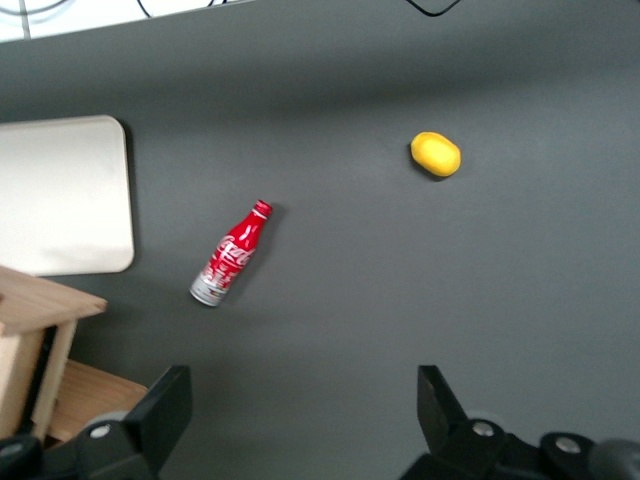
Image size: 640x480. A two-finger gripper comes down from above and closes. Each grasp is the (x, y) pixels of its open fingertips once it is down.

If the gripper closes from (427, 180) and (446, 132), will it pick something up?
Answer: Yes

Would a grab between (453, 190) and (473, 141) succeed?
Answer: No

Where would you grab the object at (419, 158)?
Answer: [[421, 174], [447, 135]]

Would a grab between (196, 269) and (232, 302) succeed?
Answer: No

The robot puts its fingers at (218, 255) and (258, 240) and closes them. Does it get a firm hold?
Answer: No

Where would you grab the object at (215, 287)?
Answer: [[218, 239], [253, 264]]

